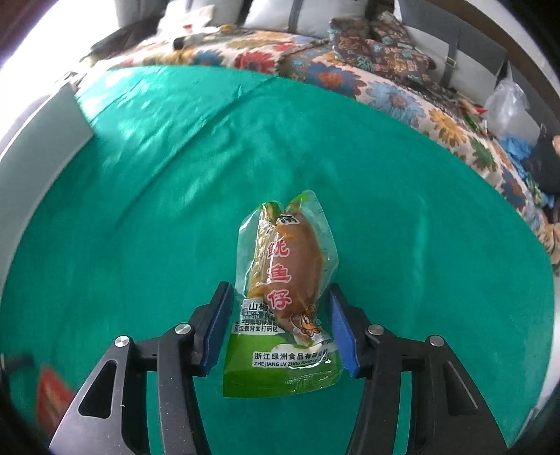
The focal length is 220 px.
I'd like the distance from the camera to point (411,181). Round it. Write numbers in words. -> Seven inches
How far into the scene is the floral blanket at (385,91), counting from the camera? Round it. Write numbers in words. -> Seventeen inches
closer to camera: the green squid snack packet at (287,291) or point (352,245)? -> The green squid snack packet at (287,291)
Compare the depth of point (267,327) and point (281,58). Which is farther? -> Point (281,58)
What is the distance between the camera and point (309,226)? Round it. Write numbers in words. -> Five inches
Which one is less deep in the scene, point (147,228) or point (351,122)? -> Point (147,228)
